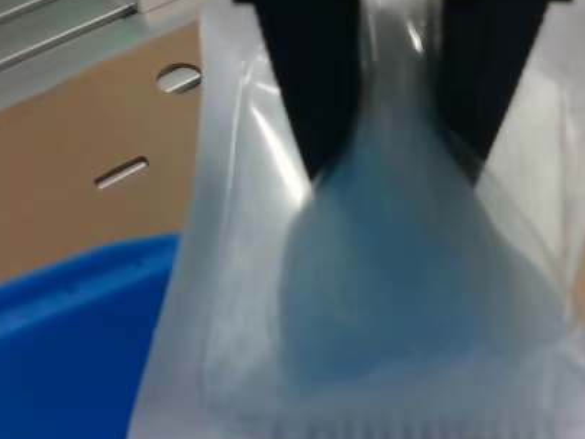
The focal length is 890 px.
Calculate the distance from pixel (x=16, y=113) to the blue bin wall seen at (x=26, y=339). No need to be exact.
~10 in.
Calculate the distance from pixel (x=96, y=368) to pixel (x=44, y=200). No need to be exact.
~8 in.
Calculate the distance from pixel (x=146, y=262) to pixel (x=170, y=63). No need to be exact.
~11 in.
